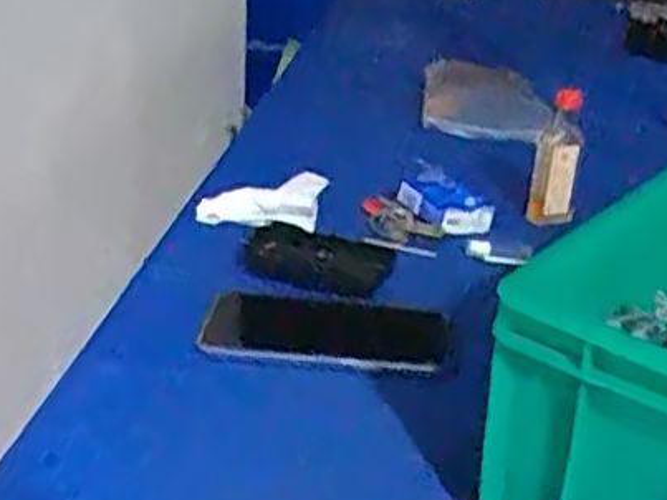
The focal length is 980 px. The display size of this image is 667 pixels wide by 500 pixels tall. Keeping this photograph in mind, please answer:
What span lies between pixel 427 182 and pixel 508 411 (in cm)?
40.0

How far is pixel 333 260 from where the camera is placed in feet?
2.451

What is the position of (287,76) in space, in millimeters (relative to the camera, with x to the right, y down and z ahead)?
(-73, -277, 1580)

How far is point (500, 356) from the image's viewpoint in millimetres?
449

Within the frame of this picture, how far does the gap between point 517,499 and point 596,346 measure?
110mm

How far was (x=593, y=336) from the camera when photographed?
1.376 feet

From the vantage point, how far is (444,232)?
2.629 feet

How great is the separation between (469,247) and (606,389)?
0.369m

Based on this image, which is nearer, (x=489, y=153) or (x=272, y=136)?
(x=489, y=153)

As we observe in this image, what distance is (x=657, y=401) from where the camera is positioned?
1.337 ft

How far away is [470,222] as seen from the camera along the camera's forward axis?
31.15 inches

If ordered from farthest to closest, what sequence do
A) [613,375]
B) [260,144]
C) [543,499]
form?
[260,144]
[543,499]
[613,375]

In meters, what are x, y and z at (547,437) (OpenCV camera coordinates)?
(0.101, 0.089, 0.459)

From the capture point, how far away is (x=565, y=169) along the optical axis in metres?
0.836

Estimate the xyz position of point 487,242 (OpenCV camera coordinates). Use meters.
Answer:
(0.123, -0.006, 0.777)

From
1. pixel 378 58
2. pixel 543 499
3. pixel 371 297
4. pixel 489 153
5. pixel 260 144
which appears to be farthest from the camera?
pixel 260 144

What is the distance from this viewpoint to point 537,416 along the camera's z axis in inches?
17.97

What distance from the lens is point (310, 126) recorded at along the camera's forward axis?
153.2 cm

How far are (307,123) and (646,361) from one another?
1.167 meters

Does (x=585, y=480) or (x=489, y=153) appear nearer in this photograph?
(x=585, y=480)

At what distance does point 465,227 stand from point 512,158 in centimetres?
14.0

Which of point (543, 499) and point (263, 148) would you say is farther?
point (263, 148)

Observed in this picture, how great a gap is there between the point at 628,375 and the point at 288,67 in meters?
1.229
